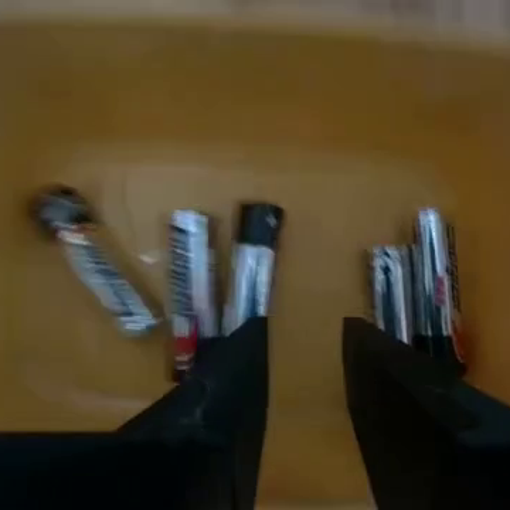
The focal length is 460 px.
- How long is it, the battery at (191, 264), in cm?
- 4.1cm.
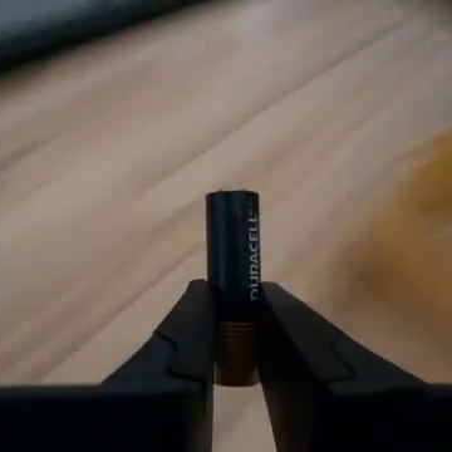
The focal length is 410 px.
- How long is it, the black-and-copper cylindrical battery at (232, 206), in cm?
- 4.6cm.
